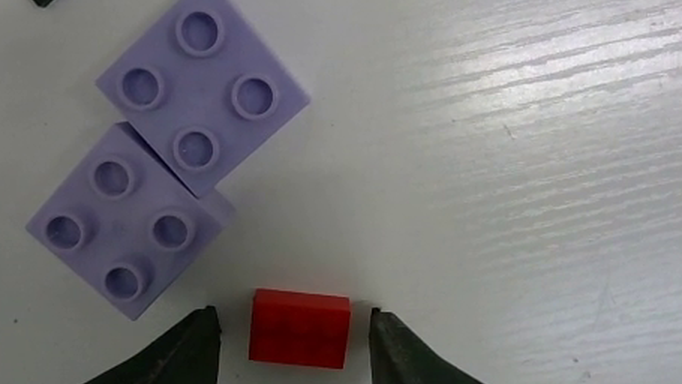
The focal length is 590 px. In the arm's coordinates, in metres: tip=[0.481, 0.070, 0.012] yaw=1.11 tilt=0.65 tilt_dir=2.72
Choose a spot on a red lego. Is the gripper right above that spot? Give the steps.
Red lego: pixel (299, 327)
Going straight down, the gripper lands at: (292, 325)
Gap right in the picture ≈ 0.001 m
Gap up in the picture ≈ 0.002 m
Picture right, in the arm's axes = (cos(yaw), sin(yaw)) = (cos(1.11), sin(1.11)) = (0.445, 0.896)
Picture up, in the arm's axes = (-sin(yaw), cos(yaw)) = (-0.896, 0.445)
Move = gap right × picture right + gap up × picture up = 0.001 × (0.445, 0.896) + 0.002 × (-0.896, 0.445) = (-0.001, 0.002) m
Goal = tip + move = (0.481, 0.070) + (-0.001, 0.002) = (0.480, 0.072) m
Length of the move = √((-0.001)² + 0.002²) = 0.002 m
Lined up (within 0.02 m)? 0.002 < 0.02, so yes
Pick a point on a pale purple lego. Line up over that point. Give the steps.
Pale purple lego: pixel (201, 87)
Going straight down, the gripper lands at: (292, 325)
Gap right in the picture ≈ -0.016 m
Gap up in the picture ≈ 0.058 m
Picture right, in the arm's axes = (cos(yaw), sin(yaw)) = (cos(1.11), sin(1.11)) = (0.445, 0.896)
Picture up, in the arm's axes = (-sin(yaw), cos(yaw)) = (-0.896, 0.445)
Move = gap right × picture right + gap up × picture up = -0.016 × (0.445, 0.896) + 0.058 × (-0.896, 0.445) = (-0.059, 0.011) m
Goal = tip + move = (0.481, 0.070) + (-0.059, 0.011) = (0.422, 0.081) m
Length of the move = √((-0.059)² + 0.011²) = 0.060 m
Lined up already (within 0.02 m)? 0.060 ≥ 0.02, so no
